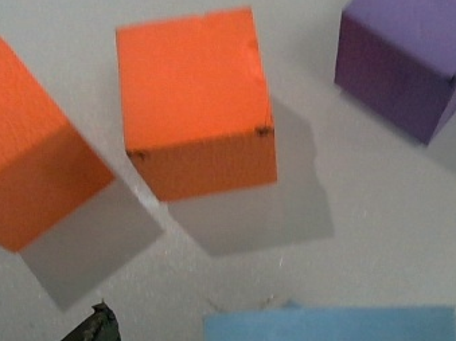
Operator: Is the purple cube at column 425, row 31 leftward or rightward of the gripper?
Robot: Confirmed: right.
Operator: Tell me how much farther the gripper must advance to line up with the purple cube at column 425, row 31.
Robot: About 15cm, forward only.
